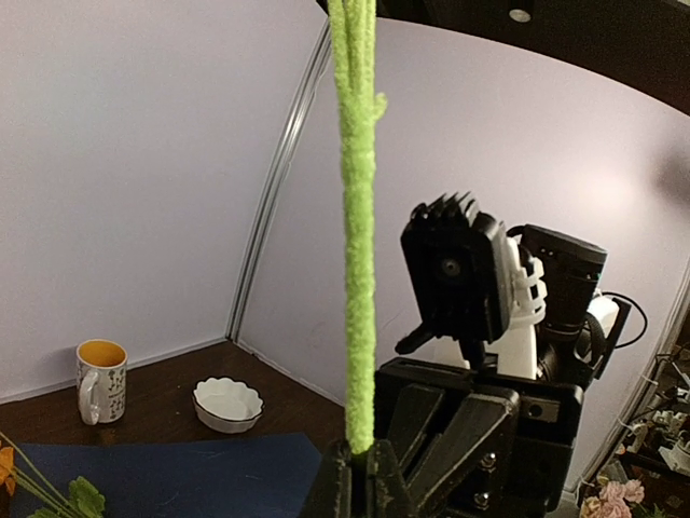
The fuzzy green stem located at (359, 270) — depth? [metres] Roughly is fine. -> 0.08 metres.
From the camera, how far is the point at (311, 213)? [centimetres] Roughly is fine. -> 91 centimetres.
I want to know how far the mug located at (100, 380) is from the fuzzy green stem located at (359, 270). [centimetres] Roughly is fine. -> 56 centimetres.
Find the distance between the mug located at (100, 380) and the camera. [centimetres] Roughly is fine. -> 45 centimetres.
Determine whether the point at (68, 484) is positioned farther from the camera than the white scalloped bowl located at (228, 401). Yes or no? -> No.
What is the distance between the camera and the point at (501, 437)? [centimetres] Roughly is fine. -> 12 centimetres.
